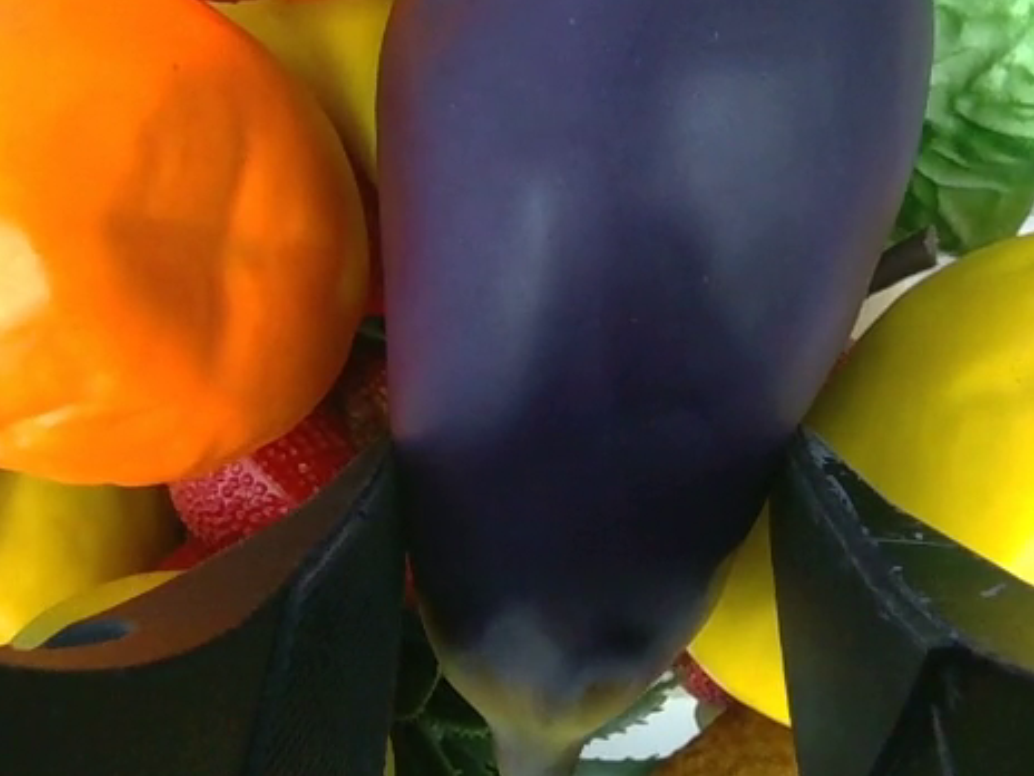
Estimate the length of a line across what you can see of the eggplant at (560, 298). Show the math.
Real size ~ 6.1 cm
Opposite edges: (386, 298), (859, 298)
Apparent size = 859 - 386 = 473 px
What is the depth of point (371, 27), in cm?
17.2
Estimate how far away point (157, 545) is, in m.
0.21
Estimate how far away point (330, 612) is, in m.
0.09
